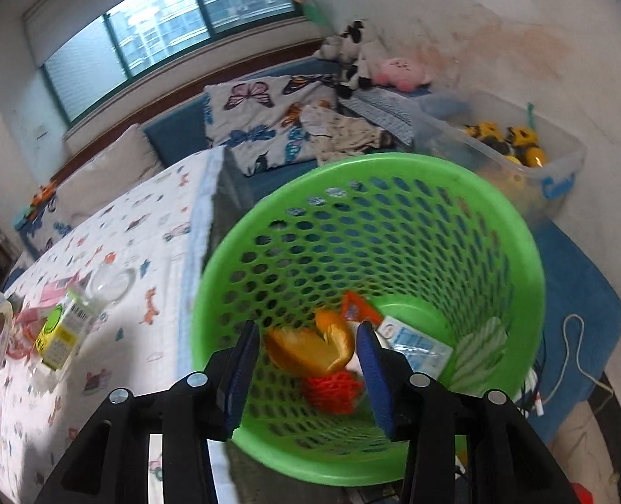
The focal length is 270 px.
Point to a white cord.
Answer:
[566,356]

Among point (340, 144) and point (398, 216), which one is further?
point (340, 144)

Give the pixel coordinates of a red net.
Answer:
[331, 391]

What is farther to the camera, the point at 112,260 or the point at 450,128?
the point at 450,128

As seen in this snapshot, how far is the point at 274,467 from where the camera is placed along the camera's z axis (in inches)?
4.63

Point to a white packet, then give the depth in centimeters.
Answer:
(415, 343), 31.7 centimeters

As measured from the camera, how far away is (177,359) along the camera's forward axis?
0.20 metres

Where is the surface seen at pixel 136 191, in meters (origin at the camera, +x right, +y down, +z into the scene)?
(-0.390, -0.138, 0.513)

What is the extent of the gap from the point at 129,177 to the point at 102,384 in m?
1.12

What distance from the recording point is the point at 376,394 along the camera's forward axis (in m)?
0.08

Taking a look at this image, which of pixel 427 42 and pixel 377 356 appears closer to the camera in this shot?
pixel 377 356

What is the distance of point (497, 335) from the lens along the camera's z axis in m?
0.15

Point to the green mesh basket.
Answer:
(393, 162)

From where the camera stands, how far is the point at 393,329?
0.34 meters

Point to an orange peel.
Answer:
(305, 350)

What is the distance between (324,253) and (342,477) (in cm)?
25.1

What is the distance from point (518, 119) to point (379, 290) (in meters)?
0.64

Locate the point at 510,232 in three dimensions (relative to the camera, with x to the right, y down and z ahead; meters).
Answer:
(0.136, -0.014, 0.148)

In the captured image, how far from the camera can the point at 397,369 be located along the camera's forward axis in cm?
8.3

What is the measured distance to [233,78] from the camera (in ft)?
4.05

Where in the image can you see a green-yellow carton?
(61, 332)

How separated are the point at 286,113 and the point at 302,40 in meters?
1.03

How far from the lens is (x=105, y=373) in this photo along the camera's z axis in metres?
0.20
